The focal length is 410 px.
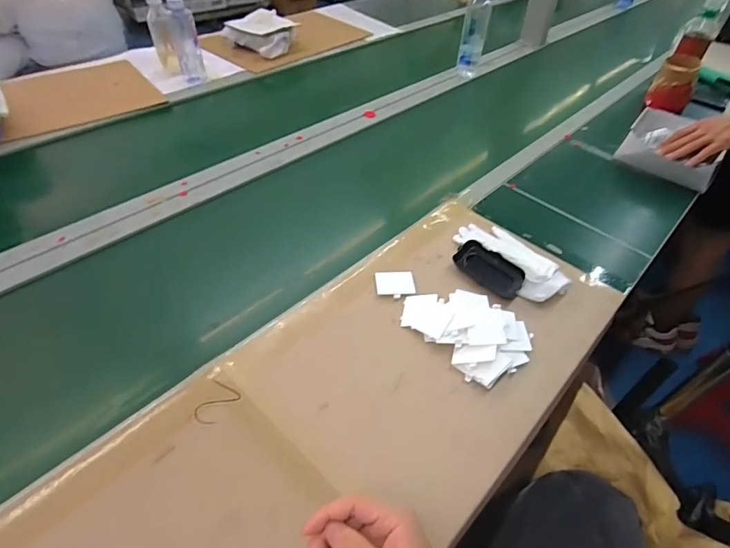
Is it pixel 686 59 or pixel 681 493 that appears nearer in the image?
pixel 681 493

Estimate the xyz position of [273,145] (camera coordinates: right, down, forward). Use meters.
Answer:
(-0.191, -0.274, 0.912)

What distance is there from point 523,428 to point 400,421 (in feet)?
0.47

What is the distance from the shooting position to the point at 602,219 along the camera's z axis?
884mm

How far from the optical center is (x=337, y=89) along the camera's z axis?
122.9cm

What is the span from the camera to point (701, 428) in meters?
1.11

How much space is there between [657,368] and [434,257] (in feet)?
2.09

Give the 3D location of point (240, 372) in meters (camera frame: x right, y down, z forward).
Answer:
(-0.151, 0.123, 0.519)

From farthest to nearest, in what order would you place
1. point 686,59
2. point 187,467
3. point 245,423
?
point 686,59, point 245,423, point 187,467

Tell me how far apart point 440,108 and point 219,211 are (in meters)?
0.69

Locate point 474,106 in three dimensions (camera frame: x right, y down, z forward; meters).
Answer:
(0.343, -0.515, 1.267)

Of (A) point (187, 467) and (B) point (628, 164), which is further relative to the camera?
(B) point (628, 164)

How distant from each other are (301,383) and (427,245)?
0.31 metres

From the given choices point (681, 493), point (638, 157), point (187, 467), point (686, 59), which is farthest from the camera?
point (686, 59)

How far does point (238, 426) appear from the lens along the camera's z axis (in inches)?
18.27

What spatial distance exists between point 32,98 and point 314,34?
91.6cm

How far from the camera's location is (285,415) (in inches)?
18.85

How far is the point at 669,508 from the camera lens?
1.696 feet

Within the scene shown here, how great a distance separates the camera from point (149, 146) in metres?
1.09

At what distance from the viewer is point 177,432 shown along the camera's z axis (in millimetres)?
456

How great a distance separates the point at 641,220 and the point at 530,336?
1.699 ft

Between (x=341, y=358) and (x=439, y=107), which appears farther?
(x=439, y=107)

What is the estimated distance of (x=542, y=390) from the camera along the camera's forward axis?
49.8 centimetres
